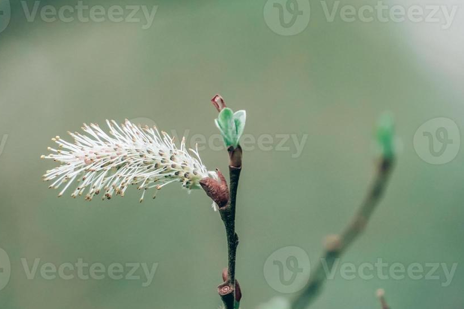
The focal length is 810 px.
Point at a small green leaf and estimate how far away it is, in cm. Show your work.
Location: (386, 135)
Opposite edges: (384, 112), (388, 159)
Size in pixels = sqrt((388 - 384)^2 + (159 - 112)^2) = 47 px
Actual size ≈ 1.2 cm
Distance = focal length * actual size / size in pixels = 810 * 1.2 / 47 = 20.7 cm
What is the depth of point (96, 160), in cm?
21.9
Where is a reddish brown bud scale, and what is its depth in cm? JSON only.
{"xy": [216, 189], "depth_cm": 20.0}
